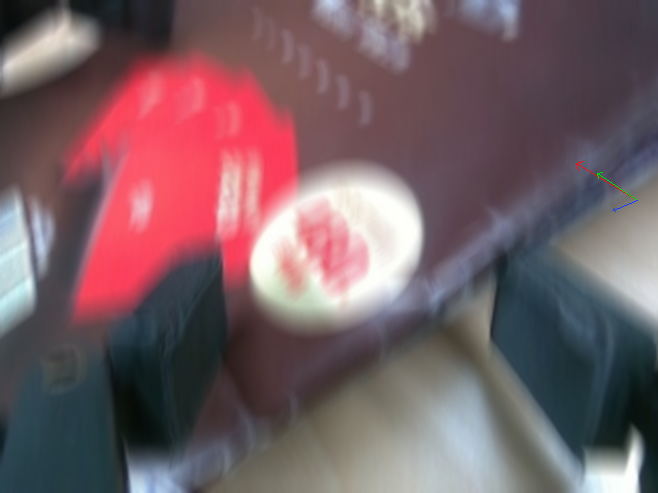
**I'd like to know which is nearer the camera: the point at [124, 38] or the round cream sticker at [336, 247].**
The round cream sticker at [336, 247]

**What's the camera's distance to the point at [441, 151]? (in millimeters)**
Around 120 mm

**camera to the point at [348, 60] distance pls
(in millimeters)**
Around 149 mm

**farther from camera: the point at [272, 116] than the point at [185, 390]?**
Yes

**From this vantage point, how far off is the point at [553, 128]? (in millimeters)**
Around 114 mm

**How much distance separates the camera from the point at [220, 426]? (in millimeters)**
Around 90 mm

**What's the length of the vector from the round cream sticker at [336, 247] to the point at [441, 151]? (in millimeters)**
Around 39 mm

